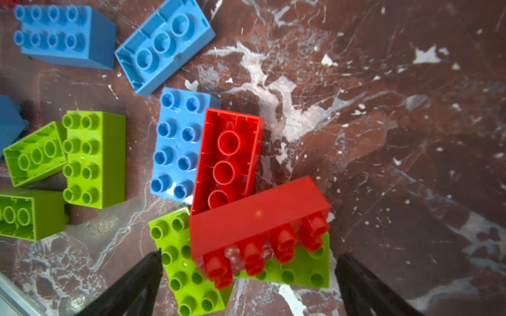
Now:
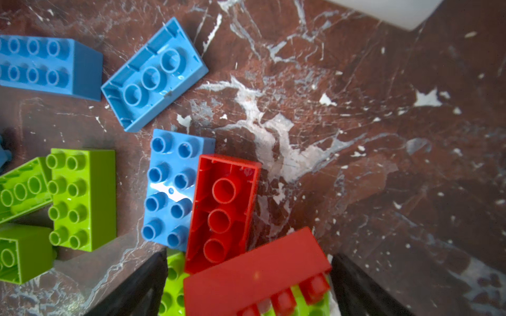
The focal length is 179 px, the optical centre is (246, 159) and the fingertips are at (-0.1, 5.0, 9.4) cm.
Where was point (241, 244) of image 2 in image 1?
[244, 193]
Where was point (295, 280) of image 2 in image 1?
[295, 217]
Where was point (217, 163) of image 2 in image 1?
[222, 116]
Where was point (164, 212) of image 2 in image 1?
[172, 167]
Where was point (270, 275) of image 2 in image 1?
[271, 213]
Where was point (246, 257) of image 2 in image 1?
[248, 199]
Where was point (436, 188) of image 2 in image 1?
[435, 144]
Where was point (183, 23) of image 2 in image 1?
out of view
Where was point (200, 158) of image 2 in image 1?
[207, 111]
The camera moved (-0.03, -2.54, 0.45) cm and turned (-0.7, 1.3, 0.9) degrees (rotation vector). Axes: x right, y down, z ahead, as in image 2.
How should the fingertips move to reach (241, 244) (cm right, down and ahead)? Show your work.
Match in image 1: (244, 193)
Lens distortion: small
Corrected for the turn = (244, 193) rotated by (0.7, -1.3, -0.9) degrees = (240, 191)
Parallax in y = 191 - 244 = -53 px
Pixels from centre = 191 - 159 = 32 px
Depth = (focal length * move down - pixels from centre * move ahead) / parallax = (179 * (-2.54) - 32 * 0.45) / (-53) = (-454.66 - 14.4) / (-53) = -469.06 / (-53) = 8.9 cm
Right of the camera: about -0.2 cm
Down from the camera: about 3.9 cm
Offset = (right, down, depth) - fingertips = (-0.2, 3.9, 8.9) - (-0.1, 5.0, 9.4) = (-0.1, -1.1, -0.5) cm
Is that point where the fingertips would close? maybe
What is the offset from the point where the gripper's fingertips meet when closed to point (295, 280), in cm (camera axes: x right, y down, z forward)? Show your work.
Match in image 1: (295, 217)
Lens distortion: small
Corrected for the turn = (295, 217) rotated by (0.7, -1.3, -0.9) degrees = (291, 214)
Parallax in y = 214 - 280 = -66 px
Pixels from centre = 214 - 159 = 55 px
Depth = (focal length * move down - pixels from centre * move ahead) / parallax = (179 * (-2.54) - 55 * 0.45) / (-66) = (-454.66 - 24.75) / (-66) = -479.41 / (-66) = 7.3 cm
Right of the camera: about 2.0 cm
Down from the camera: about 4.6 cm
Offset = (right, down, depth) - fingertips = (2.0, 4.6, 7.3) - (-0.1, 5.0, 9.4) = (2.1, -0.4, -2.1) cm
Is that point where the fingertips would close? maybe
